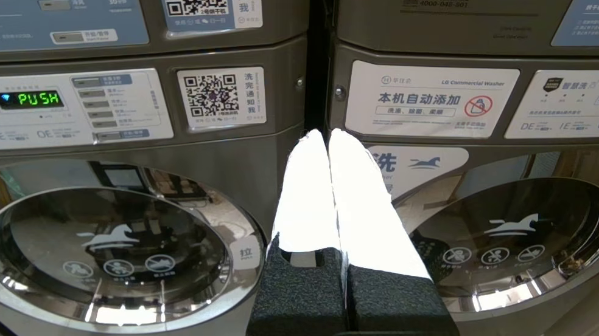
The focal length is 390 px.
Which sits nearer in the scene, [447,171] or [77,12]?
[77,12]

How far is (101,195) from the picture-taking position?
598 mm

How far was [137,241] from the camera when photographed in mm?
689

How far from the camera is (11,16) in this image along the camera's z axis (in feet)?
1.210

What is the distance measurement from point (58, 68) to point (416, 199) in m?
0.516

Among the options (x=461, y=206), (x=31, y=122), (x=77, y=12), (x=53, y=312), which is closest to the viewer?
(x=77, y=12)

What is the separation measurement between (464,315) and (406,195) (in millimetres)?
475

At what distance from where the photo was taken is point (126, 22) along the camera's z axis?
392 millimetres

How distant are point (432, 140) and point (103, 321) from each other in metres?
0.754

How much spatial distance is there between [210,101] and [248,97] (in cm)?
4.8

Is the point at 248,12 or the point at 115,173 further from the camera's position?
the point at 115,173

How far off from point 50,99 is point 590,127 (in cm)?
68.6

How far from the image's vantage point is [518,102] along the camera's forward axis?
1.602ft

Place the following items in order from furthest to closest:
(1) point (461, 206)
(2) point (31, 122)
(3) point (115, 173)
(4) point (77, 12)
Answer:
(1) point (461, 206)
(3) point (115, 173)
(2) point (31, 122)
(4) point (77, 12)

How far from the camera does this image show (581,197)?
0.705m

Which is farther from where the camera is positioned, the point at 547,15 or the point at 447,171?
the point at 447,171

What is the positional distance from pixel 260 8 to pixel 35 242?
0.559 metres

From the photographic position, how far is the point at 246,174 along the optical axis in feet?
1.935

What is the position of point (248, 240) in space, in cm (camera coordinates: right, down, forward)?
(-9.6, 13.2, 71.5)

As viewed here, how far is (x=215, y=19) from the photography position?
40.9 cm

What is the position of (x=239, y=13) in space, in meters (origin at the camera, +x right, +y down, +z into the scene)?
(-0.064, -0.163, 0.408)

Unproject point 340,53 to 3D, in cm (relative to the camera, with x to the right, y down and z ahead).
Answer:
(4.7, -13.5, 46.0)

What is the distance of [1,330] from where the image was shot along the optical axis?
942 mm
